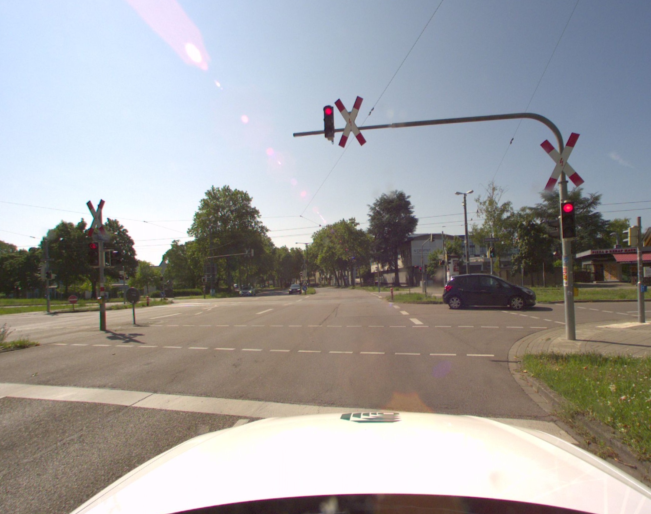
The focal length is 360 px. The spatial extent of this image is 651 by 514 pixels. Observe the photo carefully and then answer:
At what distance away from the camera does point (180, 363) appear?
7.05 meters

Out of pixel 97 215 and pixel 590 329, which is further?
pixel 97 215

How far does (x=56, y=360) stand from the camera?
7964 millimetres

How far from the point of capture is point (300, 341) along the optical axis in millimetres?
9005

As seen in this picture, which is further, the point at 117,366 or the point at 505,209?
the point at 505,209

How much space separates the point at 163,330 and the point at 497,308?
1316 centimetres

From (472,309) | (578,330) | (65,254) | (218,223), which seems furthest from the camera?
(218,223)

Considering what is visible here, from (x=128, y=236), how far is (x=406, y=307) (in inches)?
2331

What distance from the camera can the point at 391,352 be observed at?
721cm

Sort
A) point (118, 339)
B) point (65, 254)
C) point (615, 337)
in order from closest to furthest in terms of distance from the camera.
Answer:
point (615, 337), point (118, 339), point (65, 254)

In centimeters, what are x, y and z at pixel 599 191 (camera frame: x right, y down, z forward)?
(4944, -1170, 6043)

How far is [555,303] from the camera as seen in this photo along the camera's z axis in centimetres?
1595

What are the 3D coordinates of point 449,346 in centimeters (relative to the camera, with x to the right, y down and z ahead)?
(271, 192, 752)

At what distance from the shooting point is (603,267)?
1610 inches

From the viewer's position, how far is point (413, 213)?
2669 inches

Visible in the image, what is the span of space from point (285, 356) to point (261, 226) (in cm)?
5908

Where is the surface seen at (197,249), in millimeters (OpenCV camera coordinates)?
(-20423, -1142, 61568)

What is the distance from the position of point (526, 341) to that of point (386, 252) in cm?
5965

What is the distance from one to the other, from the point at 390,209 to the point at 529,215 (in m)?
27.4

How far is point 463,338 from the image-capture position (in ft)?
27.2

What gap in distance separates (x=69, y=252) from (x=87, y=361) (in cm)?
5731

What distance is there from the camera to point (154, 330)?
12.5 meters
